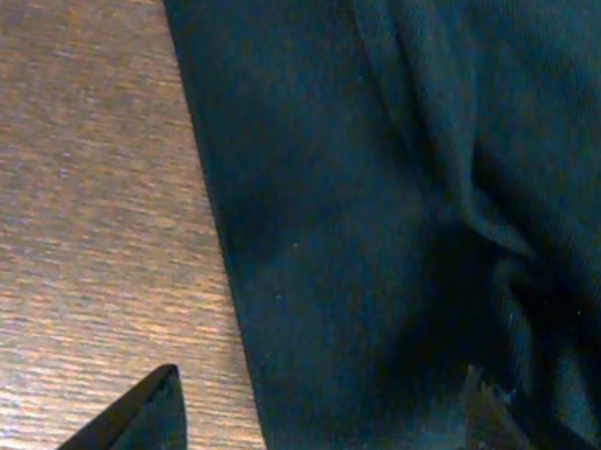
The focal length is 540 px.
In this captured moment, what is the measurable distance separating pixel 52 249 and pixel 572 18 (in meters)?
0.153

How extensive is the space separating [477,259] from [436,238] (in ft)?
0.041

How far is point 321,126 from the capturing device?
142 mm

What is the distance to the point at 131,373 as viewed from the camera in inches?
5.48

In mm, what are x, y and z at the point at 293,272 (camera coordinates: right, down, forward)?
(-2, 12, 141)

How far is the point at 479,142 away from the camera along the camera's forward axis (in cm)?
14.4

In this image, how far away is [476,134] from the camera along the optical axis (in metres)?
0.143

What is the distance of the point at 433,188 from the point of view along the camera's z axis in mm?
142

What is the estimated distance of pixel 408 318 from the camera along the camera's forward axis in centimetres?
14.0

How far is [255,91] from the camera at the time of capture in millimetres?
142

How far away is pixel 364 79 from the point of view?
0.469 ft

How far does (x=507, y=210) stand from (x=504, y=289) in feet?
0.070

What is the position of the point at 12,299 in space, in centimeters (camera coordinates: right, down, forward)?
(-7.2, 1.8, 13.8)

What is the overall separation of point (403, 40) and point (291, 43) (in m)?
0.030

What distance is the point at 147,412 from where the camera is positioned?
0.257 ft

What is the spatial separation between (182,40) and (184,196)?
4.1 centimetres

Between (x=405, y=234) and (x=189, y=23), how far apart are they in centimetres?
8.0

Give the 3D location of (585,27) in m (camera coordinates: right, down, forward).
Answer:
(0.080, -0.056, 0.144)
